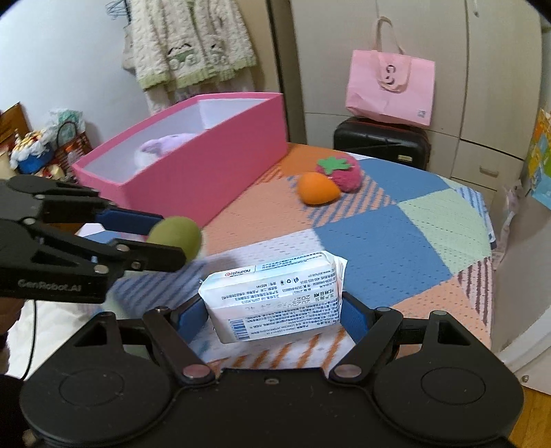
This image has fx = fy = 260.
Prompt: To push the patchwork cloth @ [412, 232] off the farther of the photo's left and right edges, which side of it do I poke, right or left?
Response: Right.

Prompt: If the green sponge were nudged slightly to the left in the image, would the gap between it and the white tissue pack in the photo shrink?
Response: No.

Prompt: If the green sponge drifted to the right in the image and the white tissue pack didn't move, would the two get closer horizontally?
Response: Yes.

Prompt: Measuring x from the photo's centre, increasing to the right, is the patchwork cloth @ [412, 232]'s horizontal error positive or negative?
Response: Positive.

